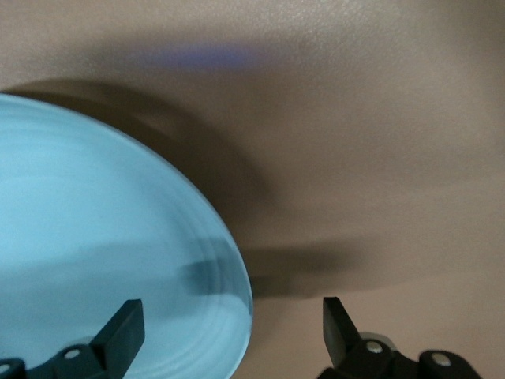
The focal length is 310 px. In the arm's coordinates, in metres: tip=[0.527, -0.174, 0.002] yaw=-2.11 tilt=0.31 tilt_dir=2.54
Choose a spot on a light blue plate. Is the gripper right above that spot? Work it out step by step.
Light blue plate: at (106, 227)
Spot straight below the gripper: (234, 297)
Offset right in the image ≈ -0.065 m
Offset up in the image ≈ 0.041 m
Image right, in the arm's axes = (cos(yaw), sin(yaw)) = (cos(-2.11), sin(-2.11)) = (-0.513, -0.858)
Image up, in the arm's axes = (-sin(yaw), cos(yaw)) = (0.858, -0.513)
Move = offset right × image right + offset up × image up = -0.065 × (-0.513, -0.858) + 0.041 × (0.858, -0.513) = (0.069, 0.035) m
Target = tip + move = (0.527, -0.174) + (0.069, 0.035) = (0.596, -0.139) m
Distance to move = √(0.069² + 0.035²) = 0.077 m
Lined up (within 0.02 m)? 0.077 ≥ 0.02, so no
